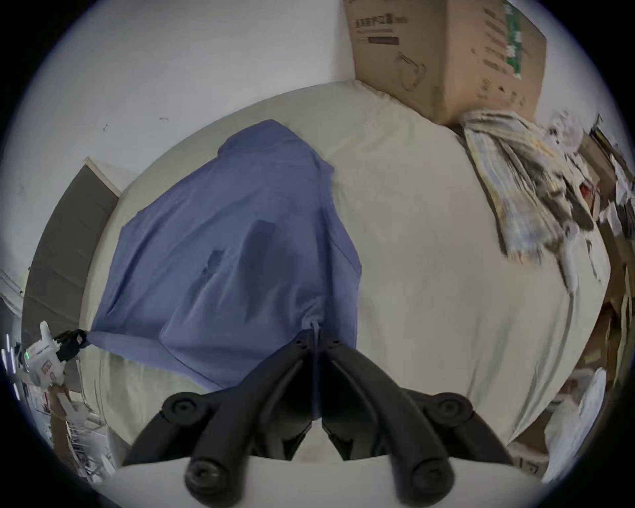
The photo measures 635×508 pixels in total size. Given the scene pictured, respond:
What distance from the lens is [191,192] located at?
34.1cm

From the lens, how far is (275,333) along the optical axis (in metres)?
0.18

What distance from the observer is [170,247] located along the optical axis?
277 mm

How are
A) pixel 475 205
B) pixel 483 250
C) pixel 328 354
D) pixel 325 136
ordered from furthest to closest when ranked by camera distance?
pixel 325 136 → pixel 475 205 → pixel 483 250 → pixel 328 354

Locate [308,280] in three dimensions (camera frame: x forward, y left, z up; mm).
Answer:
(197, 9, -28)

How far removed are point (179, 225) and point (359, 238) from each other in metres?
0.33

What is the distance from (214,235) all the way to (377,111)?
478mm

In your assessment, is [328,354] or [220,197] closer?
[328,354]

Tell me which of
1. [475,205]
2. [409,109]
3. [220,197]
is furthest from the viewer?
[409,109]

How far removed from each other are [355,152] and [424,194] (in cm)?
14.5

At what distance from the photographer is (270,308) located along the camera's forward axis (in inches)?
7.45

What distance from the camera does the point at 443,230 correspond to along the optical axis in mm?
199

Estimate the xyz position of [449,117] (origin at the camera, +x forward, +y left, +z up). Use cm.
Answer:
(30.6, -33.0, 34.1)

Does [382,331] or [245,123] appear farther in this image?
[245,123]

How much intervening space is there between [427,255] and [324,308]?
12.8 centimetres

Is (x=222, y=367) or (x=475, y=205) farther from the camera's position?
(x=475, y=205)

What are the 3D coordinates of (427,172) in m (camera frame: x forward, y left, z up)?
(0.248, -0.176, 0.130)

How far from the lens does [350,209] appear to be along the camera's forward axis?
0.780ft

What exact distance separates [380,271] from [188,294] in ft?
0.83

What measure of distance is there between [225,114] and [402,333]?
102.1 cm

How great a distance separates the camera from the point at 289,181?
28.2 centimetres

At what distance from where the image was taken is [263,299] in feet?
0.64

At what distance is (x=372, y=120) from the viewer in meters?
0.35
